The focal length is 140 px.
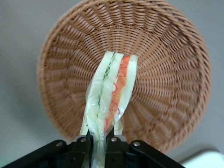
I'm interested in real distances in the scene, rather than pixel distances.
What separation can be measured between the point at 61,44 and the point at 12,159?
349mm

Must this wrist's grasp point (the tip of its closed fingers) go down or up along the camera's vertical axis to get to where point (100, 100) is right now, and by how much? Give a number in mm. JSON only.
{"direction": "up", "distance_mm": 37}

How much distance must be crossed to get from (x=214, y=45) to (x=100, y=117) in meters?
0.251

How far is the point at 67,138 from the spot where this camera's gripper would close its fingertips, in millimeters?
137

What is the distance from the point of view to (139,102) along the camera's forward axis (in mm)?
272

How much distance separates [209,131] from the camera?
28.2 centimetres

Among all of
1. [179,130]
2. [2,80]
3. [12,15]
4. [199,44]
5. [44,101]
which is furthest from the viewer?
[2,80]

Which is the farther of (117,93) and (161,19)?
(161,19)

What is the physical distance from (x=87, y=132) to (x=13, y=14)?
0.305 meters

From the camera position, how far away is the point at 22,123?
0.338 meters

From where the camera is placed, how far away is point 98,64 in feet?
0.877

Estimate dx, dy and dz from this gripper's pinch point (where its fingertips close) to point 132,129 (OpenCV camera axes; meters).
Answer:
(0.054, 0.039, 0.123)

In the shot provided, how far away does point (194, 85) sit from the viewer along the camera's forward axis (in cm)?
22.1

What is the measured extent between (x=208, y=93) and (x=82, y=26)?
236 millimetres

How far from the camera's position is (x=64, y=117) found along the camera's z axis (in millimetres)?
277

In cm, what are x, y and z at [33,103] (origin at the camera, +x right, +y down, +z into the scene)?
(-19.0, 4.1, 32.2)

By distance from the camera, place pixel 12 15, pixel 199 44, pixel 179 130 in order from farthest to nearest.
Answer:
1. pixel 12 15
2. pixel 179 130
3. pixel 199 44

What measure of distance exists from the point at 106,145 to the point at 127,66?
90 mm

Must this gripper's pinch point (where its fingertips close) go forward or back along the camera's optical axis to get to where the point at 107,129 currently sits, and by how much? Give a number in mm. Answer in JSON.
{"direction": "back", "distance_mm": 32}

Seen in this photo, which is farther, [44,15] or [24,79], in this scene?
[24,79]

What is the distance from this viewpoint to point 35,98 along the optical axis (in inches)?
12.53

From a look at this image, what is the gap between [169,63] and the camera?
0.249m

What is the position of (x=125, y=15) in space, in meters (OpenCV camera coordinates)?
(0.021, -0.118, 0.225)

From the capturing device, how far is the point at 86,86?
10.99 inches

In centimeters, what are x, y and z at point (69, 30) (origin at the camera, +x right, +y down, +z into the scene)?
(-7.5, -9.5, 23.3)

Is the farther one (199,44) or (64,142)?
(199,44)

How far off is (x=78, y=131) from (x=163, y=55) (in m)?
0.226
